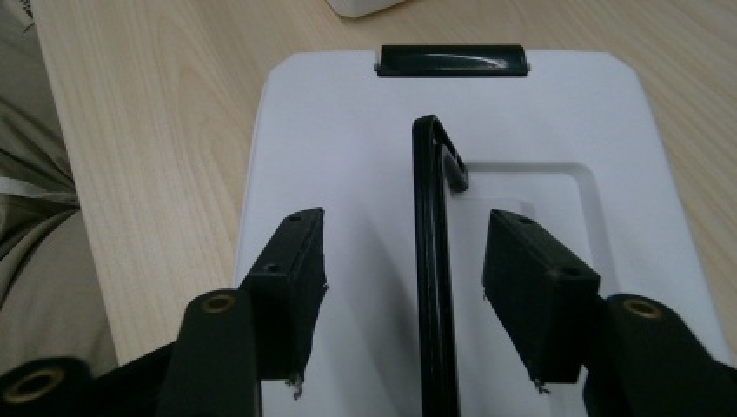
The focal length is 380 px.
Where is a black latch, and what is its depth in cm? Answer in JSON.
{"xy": [452, 61], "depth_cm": 17.0}
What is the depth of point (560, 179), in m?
0.159
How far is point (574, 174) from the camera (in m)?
0.159
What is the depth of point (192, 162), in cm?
19.2
